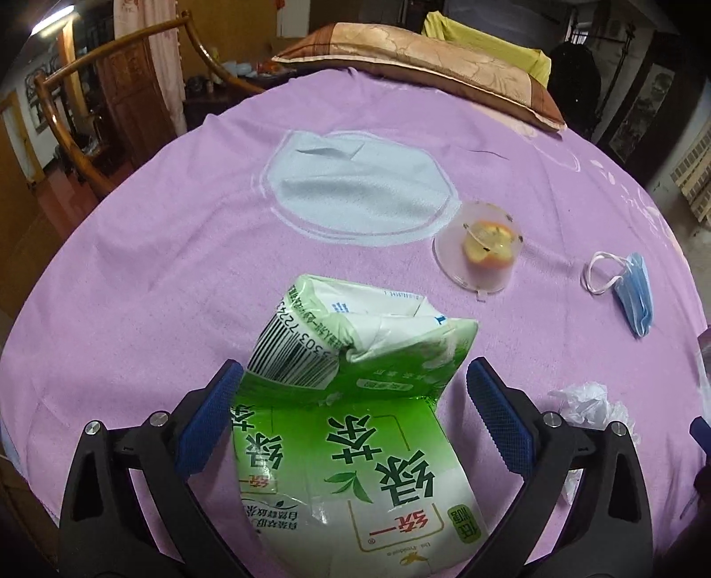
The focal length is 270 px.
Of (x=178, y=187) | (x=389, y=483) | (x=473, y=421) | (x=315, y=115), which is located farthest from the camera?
(x=315, y=115)

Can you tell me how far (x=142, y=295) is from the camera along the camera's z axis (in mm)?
116

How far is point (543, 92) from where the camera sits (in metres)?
0.362

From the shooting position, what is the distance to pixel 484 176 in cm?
22.8

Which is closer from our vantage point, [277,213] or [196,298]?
[196,298]

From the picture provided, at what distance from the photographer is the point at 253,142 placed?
204mm

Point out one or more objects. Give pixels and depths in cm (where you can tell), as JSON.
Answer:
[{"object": "clear cup", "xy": [480, 249]}, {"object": "folded blue mask", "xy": [636, 298]}, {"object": "crumpled green-and-white carton", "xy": [351, 427], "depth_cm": 10.0}, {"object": "white wad", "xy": [587, 400]}]

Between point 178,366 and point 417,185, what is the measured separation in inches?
7.72

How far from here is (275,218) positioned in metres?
0.161

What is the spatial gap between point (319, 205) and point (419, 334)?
0.125 m

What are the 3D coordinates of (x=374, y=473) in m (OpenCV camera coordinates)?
(0.007, 0.073, 0.087)

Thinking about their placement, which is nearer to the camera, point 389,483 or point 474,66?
point 389,483

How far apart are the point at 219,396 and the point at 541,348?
16.9 cm

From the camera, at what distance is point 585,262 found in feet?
0.579

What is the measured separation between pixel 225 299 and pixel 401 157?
18.6cm

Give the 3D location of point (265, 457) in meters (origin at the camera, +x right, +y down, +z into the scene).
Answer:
(-0.036, 0.067, 0.087)

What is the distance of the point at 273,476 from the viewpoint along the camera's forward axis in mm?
82

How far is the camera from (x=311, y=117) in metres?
0.246
